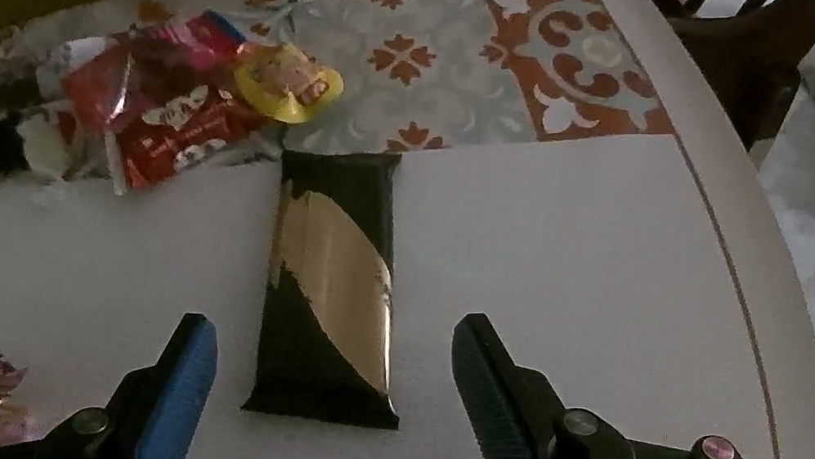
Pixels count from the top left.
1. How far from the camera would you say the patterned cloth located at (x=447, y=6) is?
0.221 m
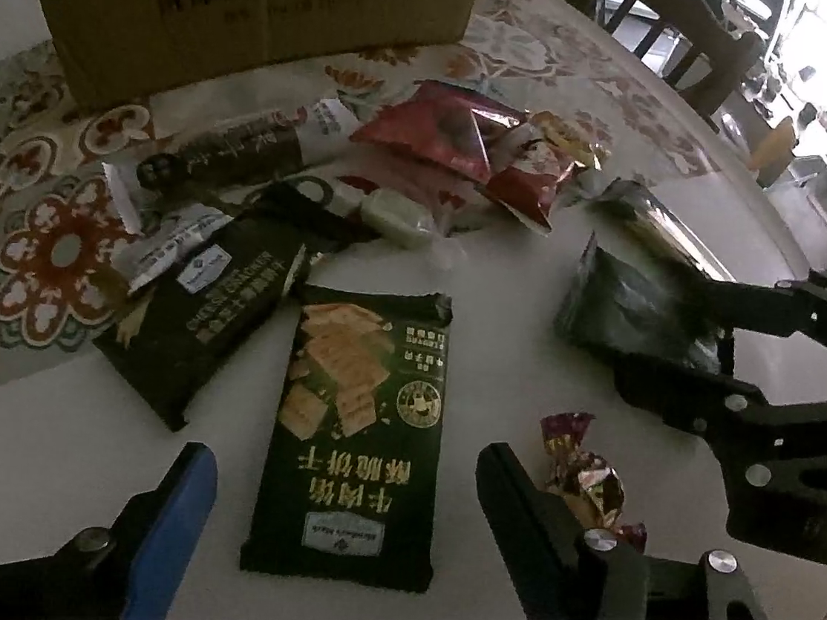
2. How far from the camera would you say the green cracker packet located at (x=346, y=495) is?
0.114 m
